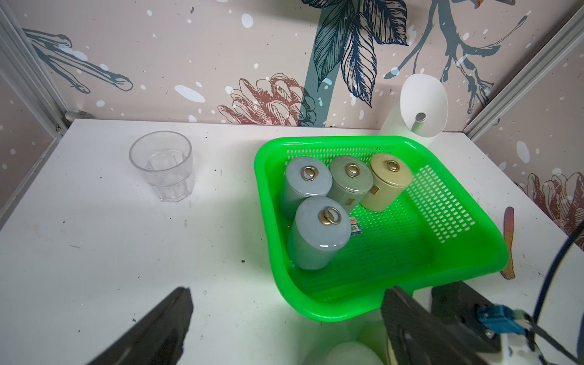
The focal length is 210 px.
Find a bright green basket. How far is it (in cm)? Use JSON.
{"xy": [430, 242], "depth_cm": 39.9}
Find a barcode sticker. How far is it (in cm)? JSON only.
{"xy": [357, 227], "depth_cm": 39.5}
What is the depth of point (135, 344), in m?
0.06
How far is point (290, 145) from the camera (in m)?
0.36
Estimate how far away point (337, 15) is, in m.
0.43
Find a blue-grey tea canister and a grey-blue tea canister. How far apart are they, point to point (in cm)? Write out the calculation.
Blue-grey tea canister: pixel (351, 174), depth ~ 34.5 cm
Grey-blue tea canister: pixel (319, 236), depth ~ 25.3 cm
Difference across the image ~ 10.1 cm
Depth difference = 34.5 - 25.3 = 9.2 cm
Distance = sqrt(difference across the image**2 + depth difference**2) = sqrt(10.1**2 + 9.2**2) = 13.7 cm
